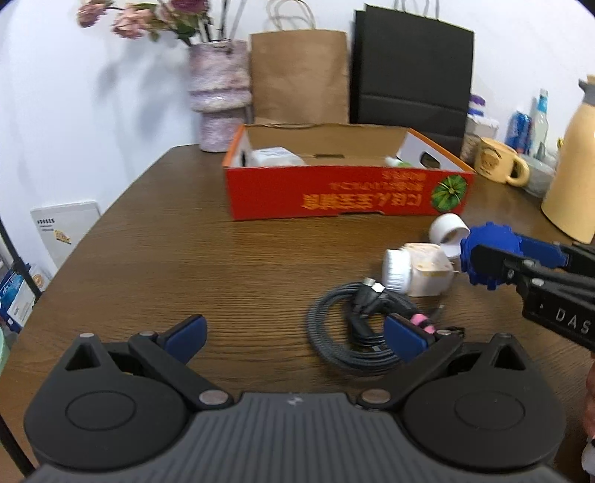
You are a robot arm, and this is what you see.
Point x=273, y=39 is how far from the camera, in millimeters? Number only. 462
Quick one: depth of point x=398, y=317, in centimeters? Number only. 12.6
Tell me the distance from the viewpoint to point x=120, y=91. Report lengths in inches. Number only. 21.2
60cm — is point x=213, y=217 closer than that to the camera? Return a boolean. true
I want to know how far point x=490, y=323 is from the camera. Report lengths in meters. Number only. 0.206
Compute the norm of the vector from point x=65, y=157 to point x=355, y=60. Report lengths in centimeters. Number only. 88.9
